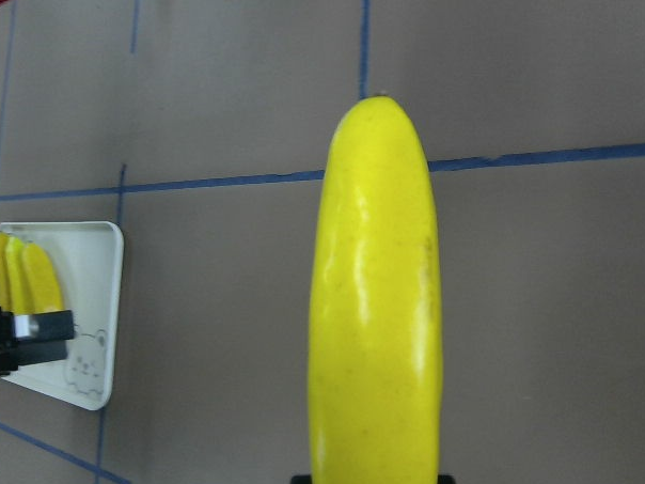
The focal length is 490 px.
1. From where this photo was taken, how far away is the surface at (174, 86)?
67.9 cm
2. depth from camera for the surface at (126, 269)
70.0 cm
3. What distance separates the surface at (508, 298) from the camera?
41.3 cm
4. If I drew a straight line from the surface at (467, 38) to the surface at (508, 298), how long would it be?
23.9 cm
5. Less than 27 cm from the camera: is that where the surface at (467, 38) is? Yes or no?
No
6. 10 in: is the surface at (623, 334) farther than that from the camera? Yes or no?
Yes
